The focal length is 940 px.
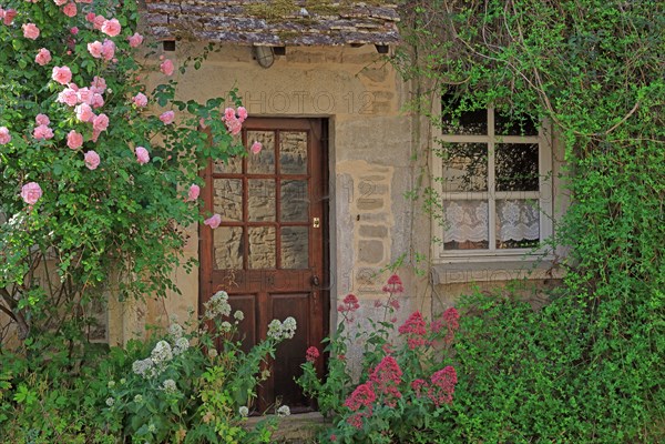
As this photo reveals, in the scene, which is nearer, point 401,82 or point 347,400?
point 347,400

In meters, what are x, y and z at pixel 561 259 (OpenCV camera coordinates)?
(1.80, 0.29, 7.38)

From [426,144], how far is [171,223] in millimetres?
2179

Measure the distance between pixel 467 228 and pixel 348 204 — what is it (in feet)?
3.58

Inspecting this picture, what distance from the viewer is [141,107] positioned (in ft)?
17.9

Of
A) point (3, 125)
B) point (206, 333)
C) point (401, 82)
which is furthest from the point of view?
point (401, 82)

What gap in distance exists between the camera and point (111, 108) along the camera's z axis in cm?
557

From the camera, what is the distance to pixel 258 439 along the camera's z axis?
5.77 metres

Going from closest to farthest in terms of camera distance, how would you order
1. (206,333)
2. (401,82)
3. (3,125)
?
(3,125), (206,333), (401,82)

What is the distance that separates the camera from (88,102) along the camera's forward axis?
16.7 ft

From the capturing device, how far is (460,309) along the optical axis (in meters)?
7.10

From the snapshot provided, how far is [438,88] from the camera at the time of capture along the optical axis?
23.5 feet

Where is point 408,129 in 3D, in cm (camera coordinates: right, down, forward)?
(58, -70, 715)

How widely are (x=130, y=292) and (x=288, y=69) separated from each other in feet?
6.49

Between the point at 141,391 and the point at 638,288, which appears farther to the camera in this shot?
the point at 638,288

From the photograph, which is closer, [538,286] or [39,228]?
[39,228]

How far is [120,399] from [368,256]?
2272mm

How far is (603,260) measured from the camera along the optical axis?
21.9ft

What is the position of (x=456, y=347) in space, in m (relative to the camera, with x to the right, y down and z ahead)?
(0.88, 0.89, 6.67)

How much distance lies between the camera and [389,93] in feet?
23.4

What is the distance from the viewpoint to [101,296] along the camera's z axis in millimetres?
6066

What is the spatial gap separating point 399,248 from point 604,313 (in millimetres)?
1562

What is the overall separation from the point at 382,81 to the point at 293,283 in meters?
1.67
